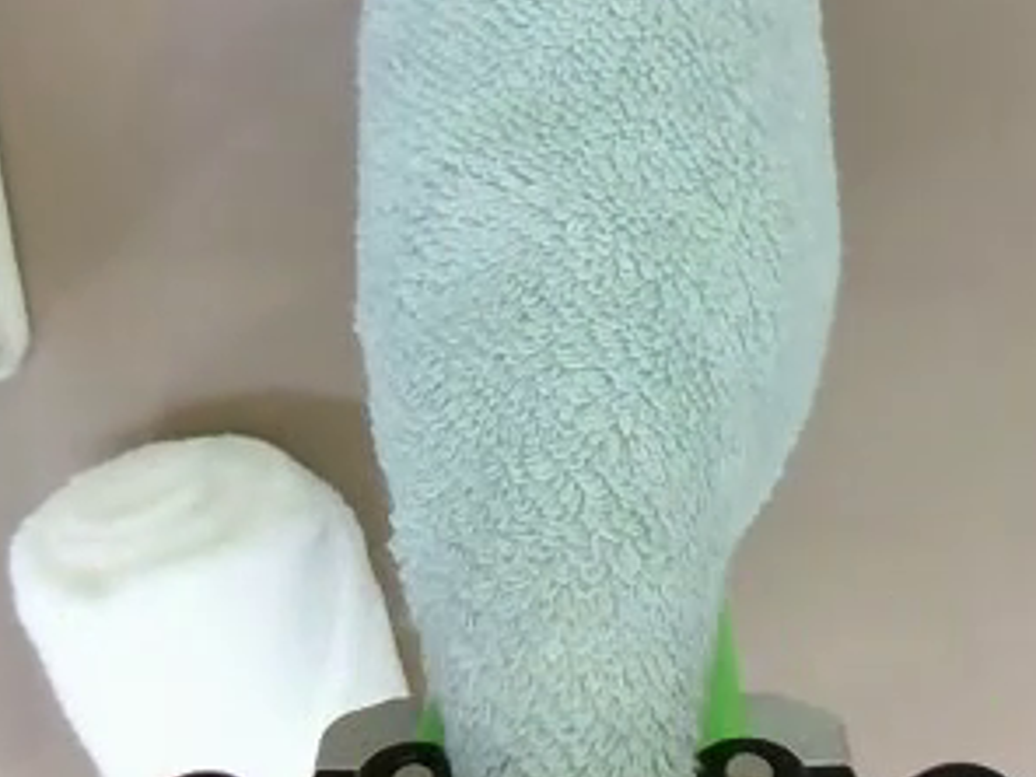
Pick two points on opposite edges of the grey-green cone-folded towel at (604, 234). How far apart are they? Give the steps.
Real size ≈ 5.3 cm
Edge pixels: (357, 248), (839, 221)
Size in the image = √((839 − 357)² + (248 − 221)²) = 483 px
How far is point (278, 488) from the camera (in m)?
0.28
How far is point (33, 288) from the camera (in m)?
0.31
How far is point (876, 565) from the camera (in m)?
0.32
